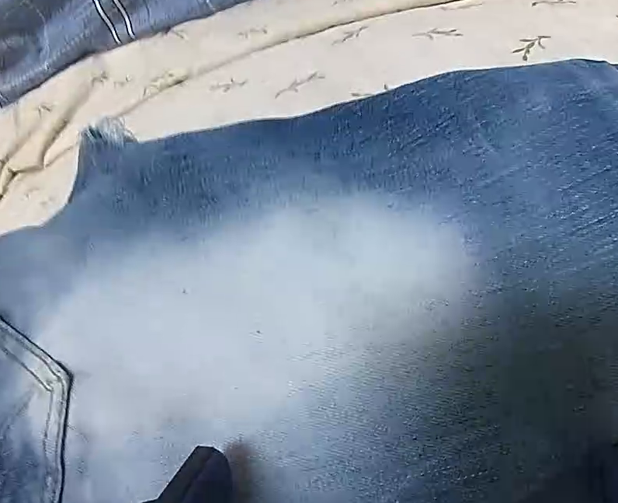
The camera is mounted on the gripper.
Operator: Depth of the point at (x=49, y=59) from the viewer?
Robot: 36.2 cm
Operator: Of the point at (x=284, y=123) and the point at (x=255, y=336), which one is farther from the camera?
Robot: the point at (x=284, y=123)
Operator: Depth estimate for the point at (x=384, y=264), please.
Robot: 12.4 cm
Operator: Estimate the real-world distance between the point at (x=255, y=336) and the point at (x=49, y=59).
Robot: 38.2 cm
